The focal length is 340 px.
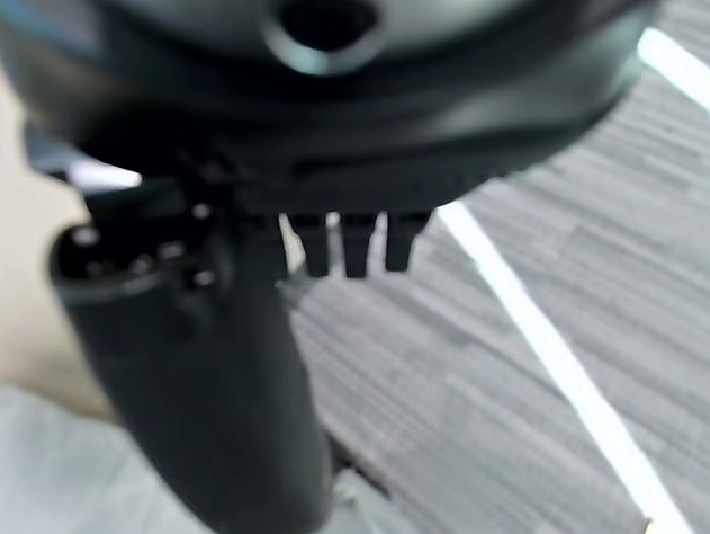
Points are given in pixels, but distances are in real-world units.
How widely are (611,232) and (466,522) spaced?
63.9 cm

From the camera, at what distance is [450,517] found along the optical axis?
0.522 m

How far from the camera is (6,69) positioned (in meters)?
0.043

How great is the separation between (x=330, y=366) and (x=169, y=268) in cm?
59.3

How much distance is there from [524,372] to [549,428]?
9.7cm

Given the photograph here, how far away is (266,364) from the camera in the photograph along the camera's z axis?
0.079 m

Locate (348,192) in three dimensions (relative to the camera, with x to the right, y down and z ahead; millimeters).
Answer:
(-1, -14, 63)

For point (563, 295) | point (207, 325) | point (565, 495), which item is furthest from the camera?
point (563, 295)

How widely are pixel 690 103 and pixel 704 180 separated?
24.0 centimetres

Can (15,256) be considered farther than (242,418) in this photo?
Yes

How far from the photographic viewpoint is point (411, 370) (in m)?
0.620

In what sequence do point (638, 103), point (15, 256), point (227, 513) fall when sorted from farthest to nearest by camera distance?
point (638, 103) → point (15, 256) → point (227, 513)

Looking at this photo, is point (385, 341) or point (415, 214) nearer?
point (415, 214)

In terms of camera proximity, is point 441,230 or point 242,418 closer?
point 242,418

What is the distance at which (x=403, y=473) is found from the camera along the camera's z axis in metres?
0.549

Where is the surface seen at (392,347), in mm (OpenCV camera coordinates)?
(70, 154, 637)

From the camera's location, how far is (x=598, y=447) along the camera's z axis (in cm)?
55.9

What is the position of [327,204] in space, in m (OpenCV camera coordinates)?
(-0.005, -0.012, 0.066)

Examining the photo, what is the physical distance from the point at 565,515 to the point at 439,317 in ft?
1.203

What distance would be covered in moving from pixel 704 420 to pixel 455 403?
0.435 m

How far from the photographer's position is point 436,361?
626 millimetres

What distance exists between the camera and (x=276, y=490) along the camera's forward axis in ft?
0.300

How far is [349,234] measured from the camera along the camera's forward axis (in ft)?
0.332
